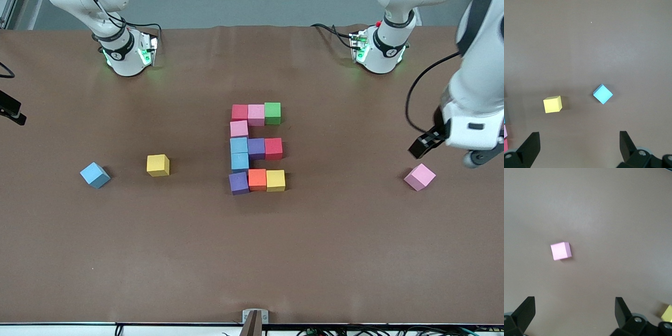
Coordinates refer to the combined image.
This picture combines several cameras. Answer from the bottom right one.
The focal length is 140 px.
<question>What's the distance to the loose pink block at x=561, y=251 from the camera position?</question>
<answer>Roughly 54.3 centimeters</answer>
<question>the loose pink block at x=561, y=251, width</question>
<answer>Roughly 7.5 centimeters</answer>
